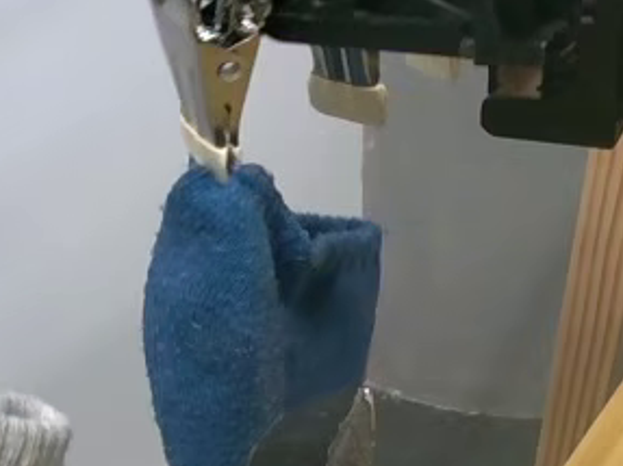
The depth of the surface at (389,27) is 164 mm.
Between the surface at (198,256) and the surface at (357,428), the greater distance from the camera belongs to the surface at (198,256).
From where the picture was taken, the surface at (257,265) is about 184 mm away.
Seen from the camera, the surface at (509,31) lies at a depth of 153 mm.
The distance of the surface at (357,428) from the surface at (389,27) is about 95 mm.
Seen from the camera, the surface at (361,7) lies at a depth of 166 mm.
